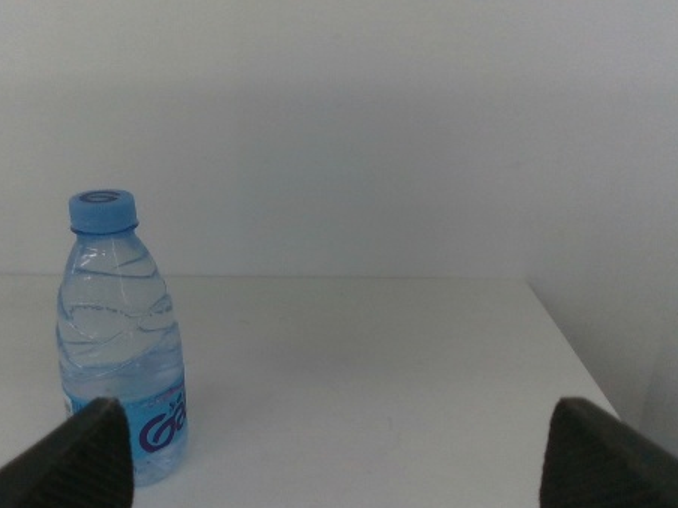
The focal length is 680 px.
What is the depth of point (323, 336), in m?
0.55
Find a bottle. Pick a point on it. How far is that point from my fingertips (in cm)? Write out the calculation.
Where the fingertips would meet: at (334, 454), depth ≈ 11.9 cm
Bottle: at (117, 330), depth ≈ 34.4 cm
Ahead = object depth - fingertip depth = 34.4 - 11.9 = 22.5 cm
Right of the fingertips ≈ -9.6 cm
Down from the fingertips ≈ -0.3 cm
Total distance = √(ahead² + right² + down²) = √(22.5² + (-9.6)² + (-0.3)²) = 24.5 cm
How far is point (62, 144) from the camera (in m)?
0.60
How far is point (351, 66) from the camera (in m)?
0.57
